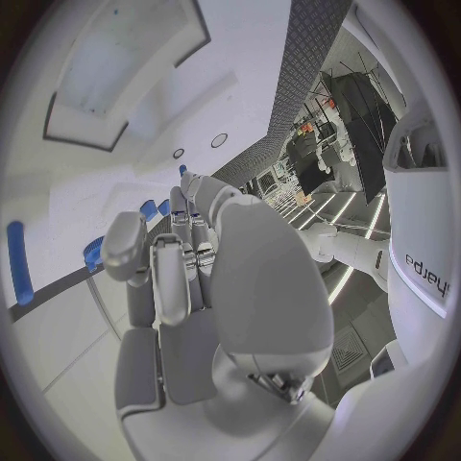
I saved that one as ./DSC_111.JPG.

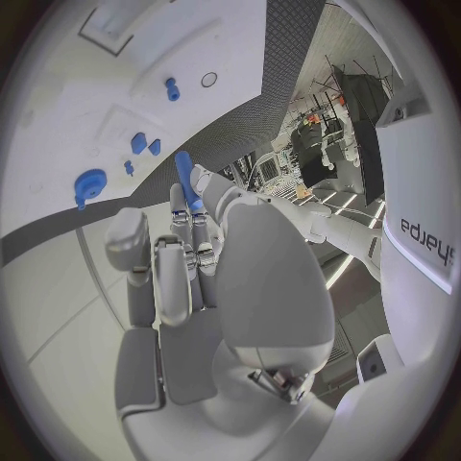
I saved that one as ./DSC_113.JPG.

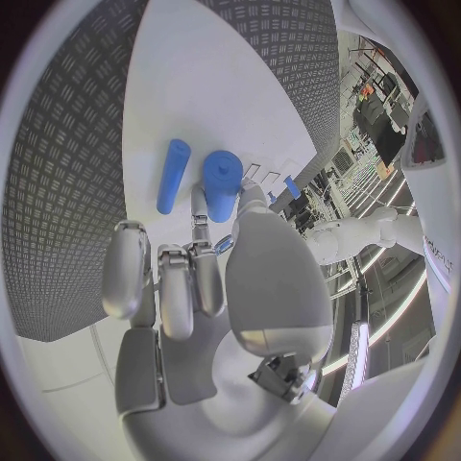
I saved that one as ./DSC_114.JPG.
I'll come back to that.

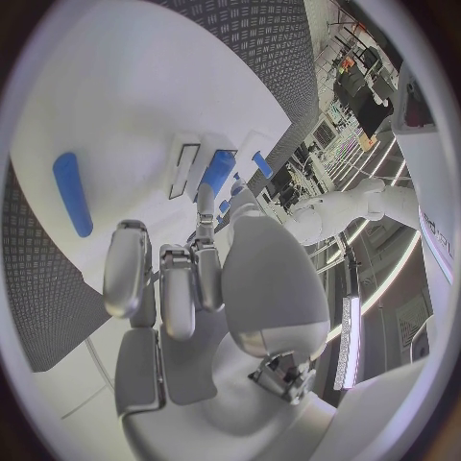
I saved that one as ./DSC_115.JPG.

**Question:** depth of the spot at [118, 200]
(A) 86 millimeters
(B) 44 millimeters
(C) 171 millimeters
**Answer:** (A)

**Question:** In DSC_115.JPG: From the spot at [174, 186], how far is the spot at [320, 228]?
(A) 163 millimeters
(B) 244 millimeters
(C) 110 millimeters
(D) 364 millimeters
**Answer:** (D)

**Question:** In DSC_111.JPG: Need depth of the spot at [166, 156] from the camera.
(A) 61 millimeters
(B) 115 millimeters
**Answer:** (B)

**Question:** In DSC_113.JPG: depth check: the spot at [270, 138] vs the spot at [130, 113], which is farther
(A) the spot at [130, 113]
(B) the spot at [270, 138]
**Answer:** (B)

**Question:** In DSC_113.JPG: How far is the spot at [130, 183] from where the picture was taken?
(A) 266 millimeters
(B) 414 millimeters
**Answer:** (A)

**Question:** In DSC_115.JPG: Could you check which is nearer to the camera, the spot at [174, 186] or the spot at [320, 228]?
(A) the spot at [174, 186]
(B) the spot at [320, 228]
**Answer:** (A)

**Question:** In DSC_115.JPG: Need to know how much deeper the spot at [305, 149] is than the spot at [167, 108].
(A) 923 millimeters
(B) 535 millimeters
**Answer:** (B)

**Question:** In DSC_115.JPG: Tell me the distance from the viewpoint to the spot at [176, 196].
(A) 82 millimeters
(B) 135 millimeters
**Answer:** (B)

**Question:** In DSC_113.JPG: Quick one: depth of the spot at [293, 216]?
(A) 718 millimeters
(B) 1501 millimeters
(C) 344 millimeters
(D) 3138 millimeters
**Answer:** (C)

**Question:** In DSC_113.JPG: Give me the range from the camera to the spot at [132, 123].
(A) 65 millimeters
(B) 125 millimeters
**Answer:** (B)

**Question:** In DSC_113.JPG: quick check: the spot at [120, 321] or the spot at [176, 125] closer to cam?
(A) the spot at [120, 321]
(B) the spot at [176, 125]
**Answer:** (B)

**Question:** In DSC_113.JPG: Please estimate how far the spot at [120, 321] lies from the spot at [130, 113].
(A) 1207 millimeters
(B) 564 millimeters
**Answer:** (A)

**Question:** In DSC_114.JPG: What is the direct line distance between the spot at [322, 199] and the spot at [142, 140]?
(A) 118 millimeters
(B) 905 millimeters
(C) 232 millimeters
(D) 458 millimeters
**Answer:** (B)

